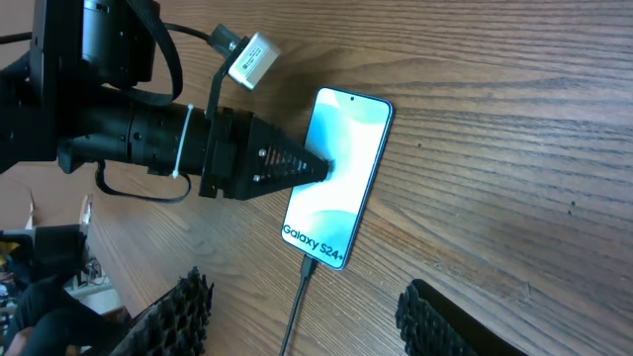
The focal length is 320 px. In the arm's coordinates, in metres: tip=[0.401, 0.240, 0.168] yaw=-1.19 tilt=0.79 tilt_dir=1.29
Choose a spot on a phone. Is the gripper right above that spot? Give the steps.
Phone: at (350, 122)
Going straight down, the gripper lands at: (466, 229)
Gap right in the image ~ -0.096 m
Gap up in the image ~ 0.088 m
Image right, in the arm's axes = (cos(yaw), sin(yaw)) = (cos(-1.19), sin(-1.19)) = (0.372, -0.928)
Image up, in the arm's axes = (-sin(yaw), cos(yaw)) = (0.928, 0.372)
Move = gap right * image right + gap up * image up = -0.096 * (0.372, -0.928) + 0.088 * (0.928, 0.372) = (0.046, 0.122) m
Target = tip + move = (0.401, 0.240) + (0.046, 0.122) = (0.447, 0.362) m
Length of the move = sqrt(0.046**2 + 0.122**2) = 0.130 m
Lined up (within 0.02 m)? 0.130 >= 0.02, so no
